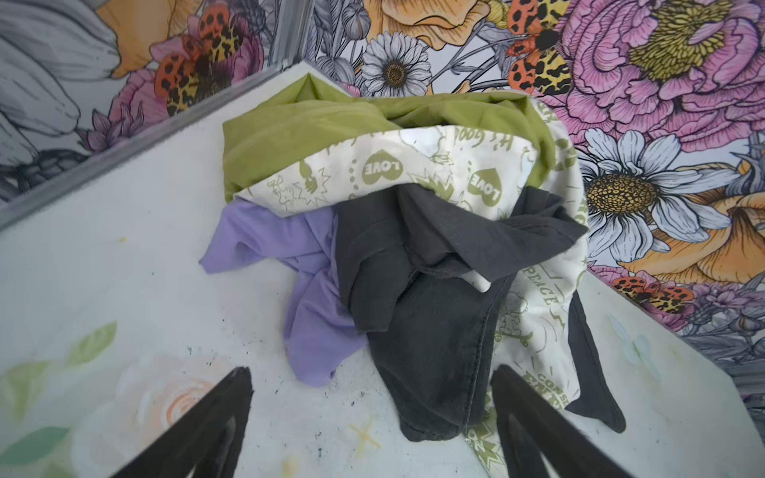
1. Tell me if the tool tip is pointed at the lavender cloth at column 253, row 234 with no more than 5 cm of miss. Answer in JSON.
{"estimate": false}
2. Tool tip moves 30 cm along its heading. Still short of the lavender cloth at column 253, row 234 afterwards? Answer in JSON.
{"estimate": false}
